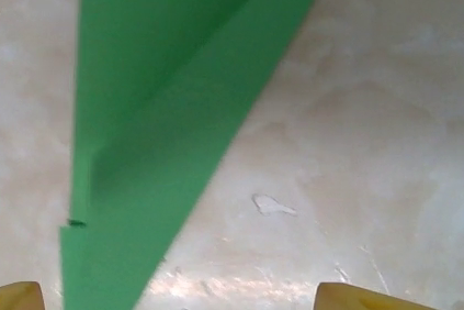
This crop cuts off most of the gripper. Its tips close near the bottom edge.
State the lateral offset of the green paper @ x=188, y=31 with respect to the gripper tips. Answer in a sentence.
The horizontal offset in the image from the tool tip to the green paper @ x=188, y=31 is 0.004 metres right.

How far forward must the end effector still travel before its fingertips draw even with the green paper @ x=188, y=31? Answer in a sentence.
The gripper's remaining advance to be level with the green paper @ x=188, y=31 is 0.089 metres.

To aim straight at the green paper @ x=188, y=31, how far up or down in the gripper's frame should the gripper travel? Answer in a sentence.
For the arm to point straight at the green paper @ x=188, y=31, its up/down shift in the gripper's own frame is 0.040 metres up.

